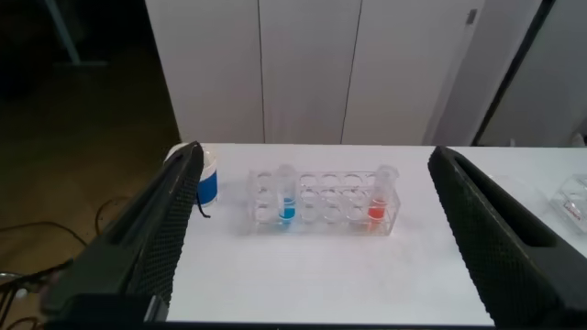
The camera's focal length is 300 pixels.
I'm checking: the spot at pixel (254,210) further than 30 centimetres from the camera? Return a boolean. true
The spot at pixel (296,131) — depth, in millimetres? Its depth is about 1486 millimetres.
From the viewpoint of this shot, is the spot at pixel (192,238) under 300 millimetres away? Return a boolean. false
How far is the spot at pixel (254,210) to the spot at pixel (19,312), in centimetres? Around 126.4 centimetres.
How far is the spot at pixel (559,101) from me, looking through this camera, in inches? Its depth is about 58.9 inches.
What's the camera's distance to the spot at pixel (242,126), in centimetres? The depth is 141.1 centimetres.
